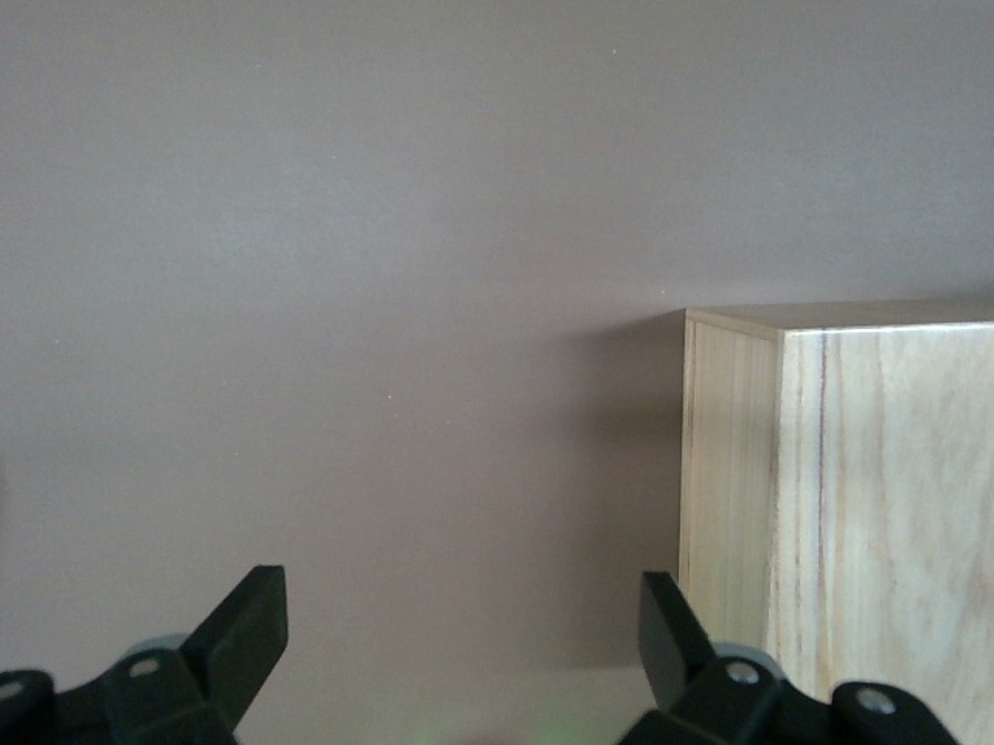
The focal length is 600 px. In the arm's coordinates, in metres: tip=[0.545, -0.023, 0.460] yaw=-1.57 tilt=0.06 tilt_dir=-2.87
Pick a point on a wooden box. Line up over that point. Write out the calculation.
Wooden box: at (839, 497)
Going straight down, the gripper lands at: (485, 376)
Offset right in the image ≈ 0.257 m
Offset up in the image ≈ -0.066 m
Image right, in the arm's axes = (cos(yaw), sin(yaw)) = (cos(-1.57), sin(-1.57)) = (0.001, -1.000)
Image up, in the arm's axes = (-sin(yaw), cos(yaw)) = (1.000, 0.001)
Move = offset right * image right + offset up * image up = 0.257 * (0.001, -1.000) + (-0.066) * (1.000, 0.001) = (-0.066, -0.257) m
Target = tip + move = (0.545, -0.023) + (-0.066, -0.257) = (0.479, -0.280) m
Length of the move = sqrt((-0.066)^2 + (-0.257)^2) = 0.265 m
Lined up before moving (within 0.02 m)? 0.265 >= 0.02, so no
